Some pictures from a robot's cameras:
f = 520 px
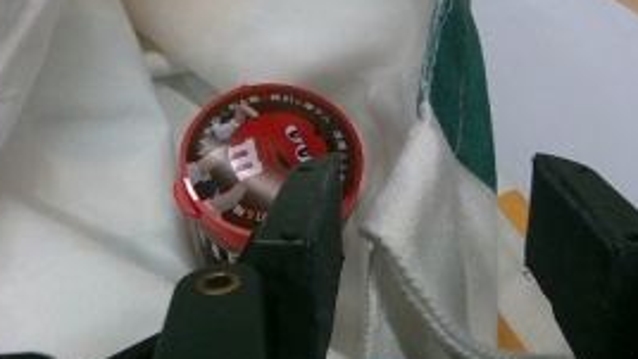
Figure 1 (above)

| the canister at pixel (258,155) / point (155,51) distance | 12 centimetres |
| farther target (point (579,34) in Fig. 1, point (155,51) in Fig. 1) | Point (579,34) in Fig. 1 |
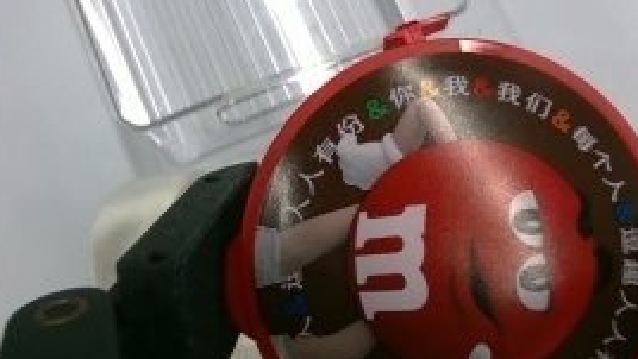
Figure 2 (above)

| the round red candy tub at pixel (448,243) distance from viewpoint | 7 centimetres |
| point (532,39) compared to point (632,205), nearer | Point (632,205) |
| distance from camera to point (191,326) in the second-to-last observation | 6 centimetres |
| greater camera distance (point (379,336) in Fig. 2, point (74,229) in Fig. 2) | Point (74,229) in Fig. 2 |
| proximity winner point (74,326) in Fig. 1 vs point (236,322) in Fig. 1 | Point (236,322) in Fig. 1 |
